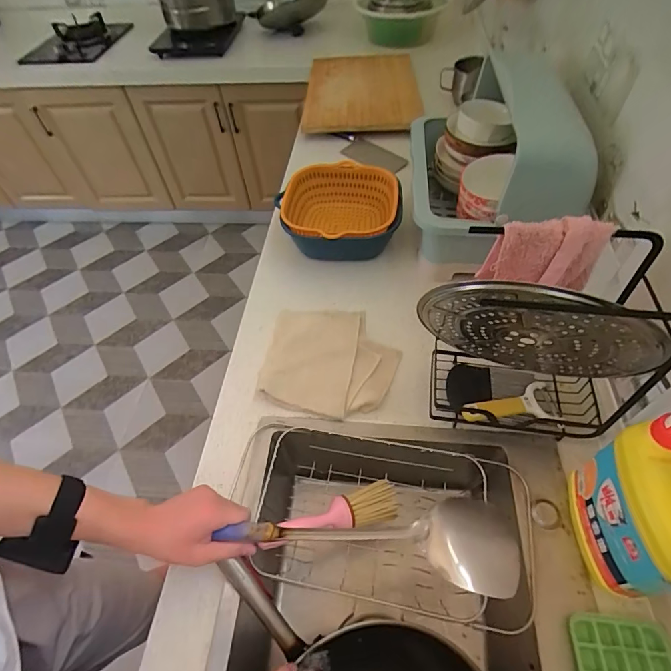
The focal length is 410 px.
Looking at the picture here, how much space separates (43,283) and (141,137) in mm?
907

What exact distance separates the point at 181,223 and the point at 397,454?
2.16 meters

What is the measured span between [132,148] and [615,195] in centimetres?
229.6

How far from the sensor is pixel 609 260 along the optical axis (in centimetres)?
60.4

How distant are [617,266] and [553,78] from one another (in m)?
0.35

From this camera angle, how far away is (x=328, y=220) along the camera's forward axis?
939 millimetres

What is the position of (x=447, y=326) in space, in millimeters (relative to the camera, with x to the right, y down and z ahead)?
(156, -12, 563)

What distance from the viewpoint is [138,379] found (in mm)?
1657

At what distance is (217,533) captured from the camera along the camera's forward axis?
0.47 metres

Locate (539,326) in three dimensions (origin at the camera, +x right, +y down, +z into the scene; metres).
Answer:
(0.234, -0.010, 0.467)

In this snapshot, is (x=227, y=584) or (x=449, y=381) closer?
(x=227, y=584)

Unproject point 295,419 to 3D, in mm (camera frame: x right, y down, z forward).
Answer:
(-63, 132, 641)

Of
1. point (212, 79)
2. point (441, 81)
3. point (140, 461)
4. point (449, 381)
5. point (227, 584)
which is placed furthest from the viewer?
point (212, 79)

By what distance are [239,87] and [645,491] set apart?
1.95 m

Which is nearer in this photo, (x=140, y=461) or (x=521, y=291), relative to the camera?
(x=521, y=291)

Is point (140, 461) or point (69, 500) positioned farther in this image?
point (140, 461)

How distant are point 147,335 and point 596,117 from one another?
1748mm

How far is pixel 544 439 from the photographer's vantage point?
1.949 ft

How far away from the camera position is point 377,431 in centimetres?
62.1

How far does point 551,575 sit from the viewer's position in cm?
50.3

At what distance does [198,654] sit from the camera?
46.8cm

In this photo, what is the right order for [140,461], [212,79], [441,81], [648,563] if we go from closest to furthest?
[648,563] < [441,81] < [140,461] < [212,79]

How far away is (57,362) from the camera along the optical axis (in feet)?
5.74
